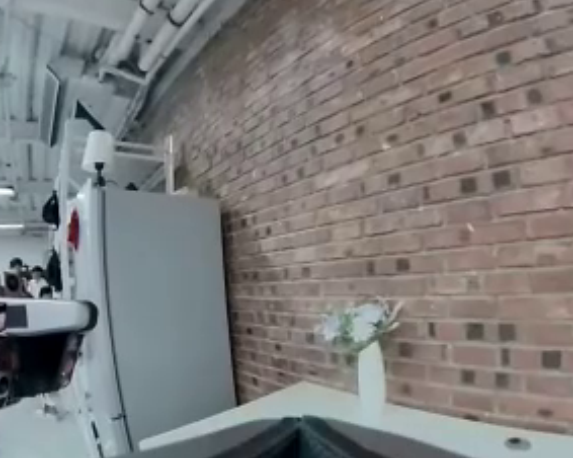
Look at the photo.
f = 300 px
From the camera, how far is pixel (x=213, y=250)? A rough figure will do.

about 1.3 m

Of pixel (x=162, y=181) and pixel (x=495, y=373), which is a longer way from the camera?

pixel (x=162, y=181)

How far is pixel (x=302, y=41) from me, looking through this camera? A rough figure will do.

about 1.1 m

